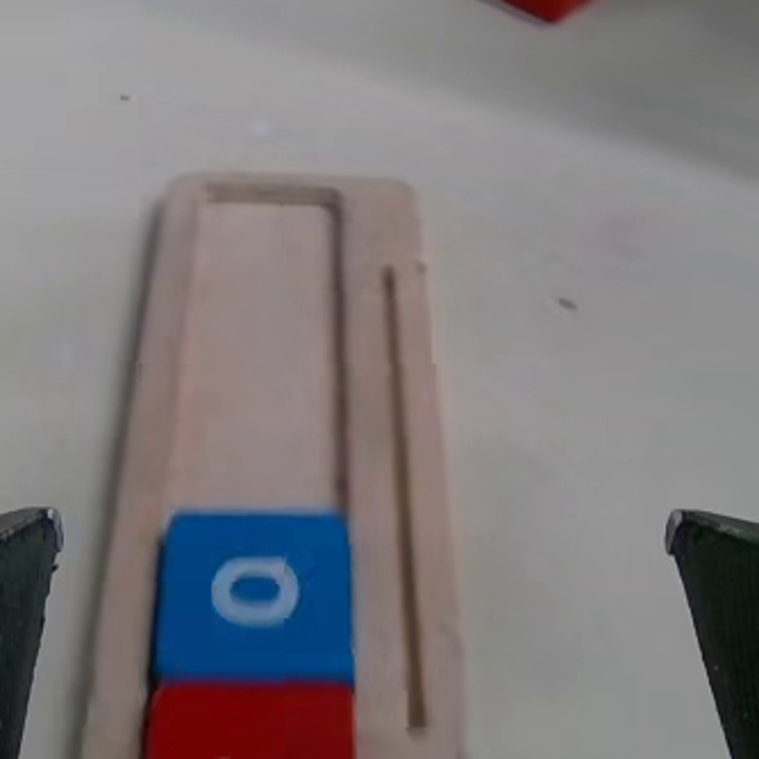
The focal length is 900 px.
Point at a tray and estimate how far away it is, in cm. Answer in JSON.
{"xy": [285, 382], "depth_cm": 17.5}
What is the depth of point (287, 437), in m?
0.168
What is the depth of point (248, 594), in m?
0.140
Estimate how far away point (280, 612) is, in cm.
13.8
